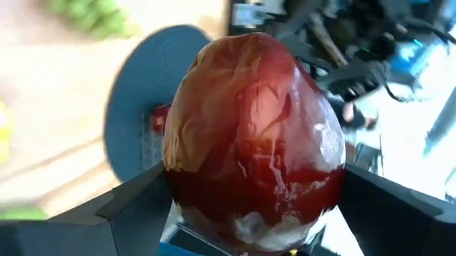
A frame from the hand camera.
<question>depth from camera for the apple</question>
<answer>2.8 inches.</answer>
